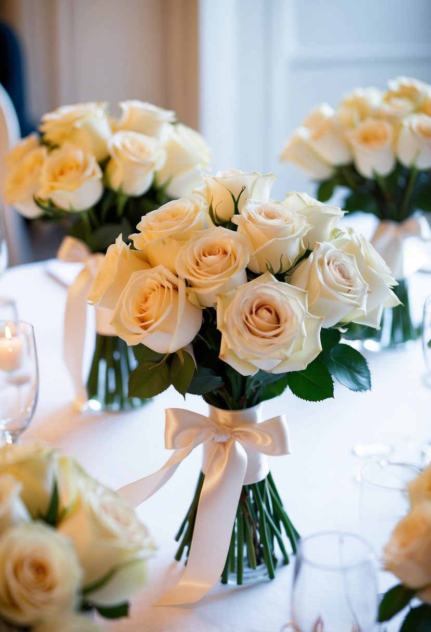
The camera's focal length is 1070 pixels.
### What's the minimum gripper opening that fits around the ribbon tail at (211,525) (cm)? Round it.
3 cm.

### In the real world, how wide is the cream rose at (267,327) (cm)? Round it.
8 cm.

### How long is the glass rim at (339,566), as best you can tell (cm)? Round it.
5 cm.

